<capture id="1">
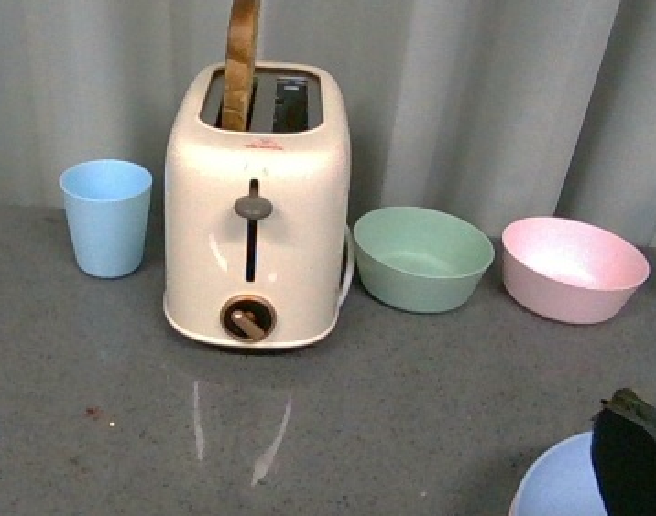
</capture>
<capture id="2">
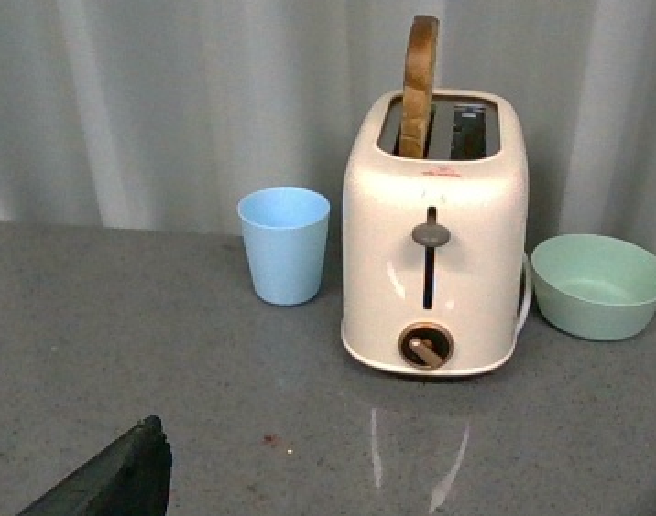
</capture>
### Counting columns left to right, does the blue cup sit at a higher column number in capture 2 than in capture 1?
Yes

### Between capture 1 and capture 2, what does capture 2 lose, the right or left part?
Right

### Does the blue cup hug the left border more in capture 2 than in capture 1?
No

